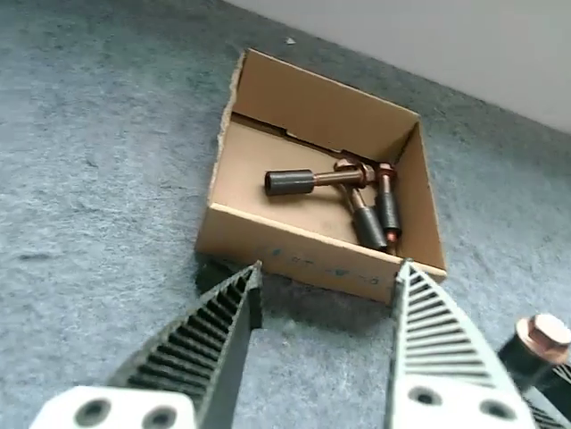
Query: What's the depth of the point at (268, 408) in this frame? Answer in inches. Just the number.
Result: 8.5
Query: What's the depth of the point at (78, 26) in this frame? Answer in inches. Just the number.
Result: 13.0
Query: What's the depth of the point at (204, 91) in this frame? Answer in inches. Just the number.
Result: 13.3
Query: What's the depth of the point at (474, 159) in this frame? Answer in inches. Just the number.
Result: 16.3
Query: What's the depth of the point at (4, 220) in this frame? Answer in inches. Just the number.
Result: 8.9
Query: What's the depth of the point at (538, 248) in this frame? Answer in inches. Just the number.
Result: 14.6
